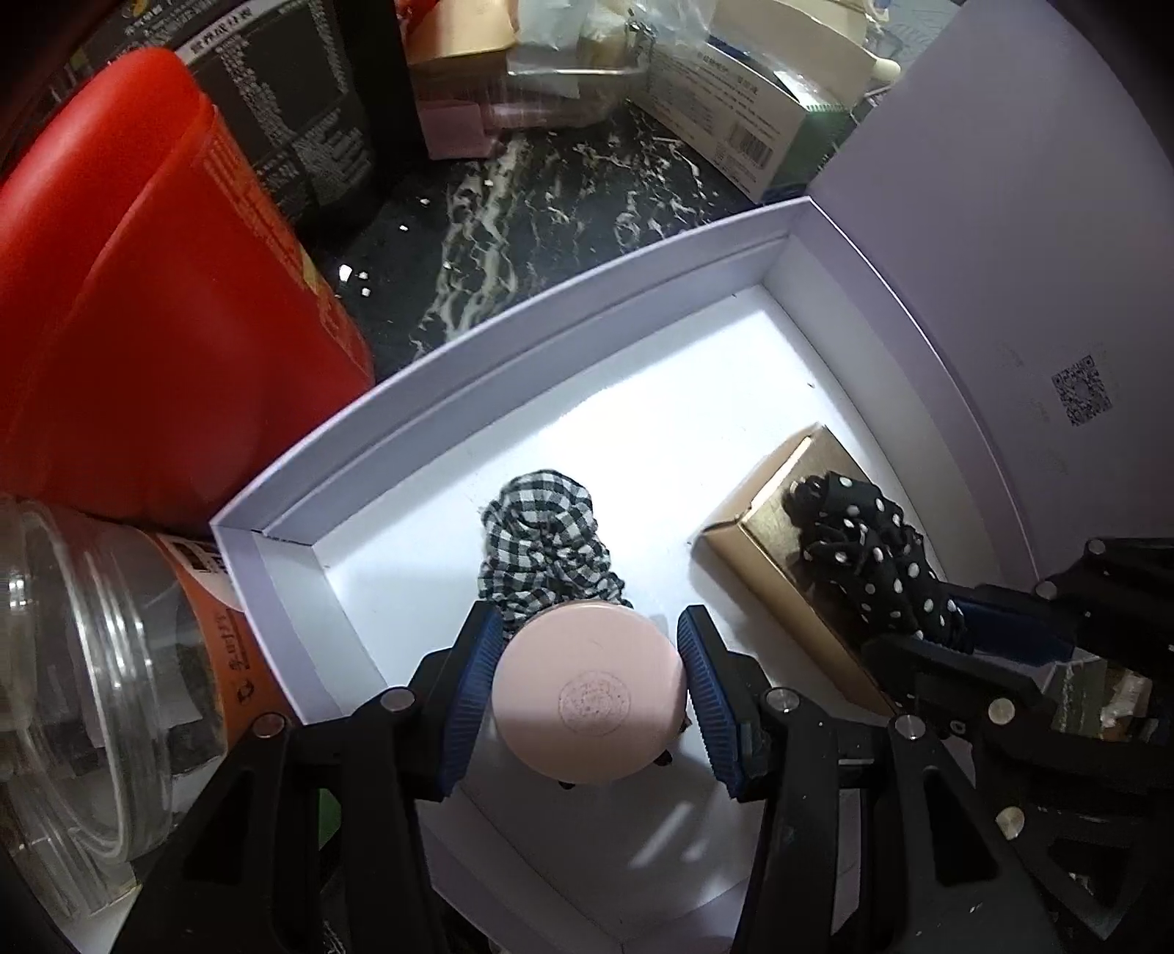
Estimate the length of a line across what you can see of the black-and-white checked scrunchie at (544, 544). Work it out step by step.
Real size ≈ 3.6 cm
Edges: (479, 571), (597, 534)
Size in the image = √((597 − 479)² + (571 − 534)²) = 124 px
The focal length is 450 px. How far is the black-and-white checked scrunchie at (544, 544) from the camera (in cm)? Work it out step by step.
Depth = focal length × real size / size in the image = 450 × 3.6 / 124 = 13.1 cm
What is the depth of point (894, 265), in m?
0.112
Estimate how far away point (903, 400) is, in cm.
14.0
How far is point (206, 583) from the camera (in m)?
0.080
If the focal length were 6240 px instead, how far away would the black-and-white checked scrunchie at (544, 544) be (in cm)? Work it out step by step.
Depth = focal length × real size / size in the image = 6240 × 3.6 / 124 = 181.2 cm
